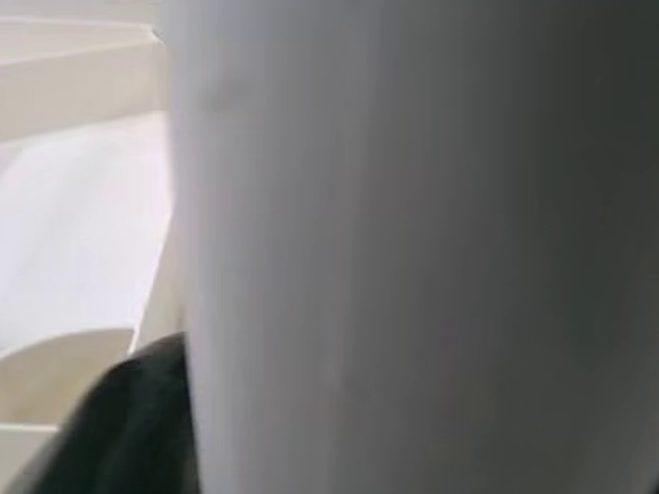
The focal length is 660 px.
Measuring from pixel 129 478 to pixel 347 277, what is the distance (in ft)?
0.094

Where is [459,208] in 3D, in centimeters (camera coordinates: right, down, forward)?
(1.0, -0.3, 4.8)

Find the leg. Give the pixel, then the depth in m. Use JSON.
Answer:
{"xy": [466, 277], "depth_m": 0.050}

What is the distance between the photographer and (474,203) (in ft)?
0.158

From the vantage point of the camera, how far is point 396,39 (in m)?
0.045

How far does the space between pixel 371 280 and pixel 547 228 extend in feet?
0.045

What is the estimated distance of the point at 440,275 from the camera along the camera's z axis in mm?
51

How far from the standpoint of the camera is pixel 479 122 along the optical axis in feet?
0.151

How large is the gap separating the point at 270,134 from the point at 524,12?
0.020m

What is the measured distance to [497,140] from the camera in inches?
1.82

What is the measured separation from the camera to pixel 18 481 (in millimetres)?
62

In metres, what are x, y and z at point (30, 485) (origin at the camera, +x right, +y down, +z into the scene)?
(-0.028, 0.022, 0.060)

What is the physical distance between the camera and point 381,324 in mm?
53

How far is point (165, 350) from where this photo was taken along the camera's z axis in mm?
75
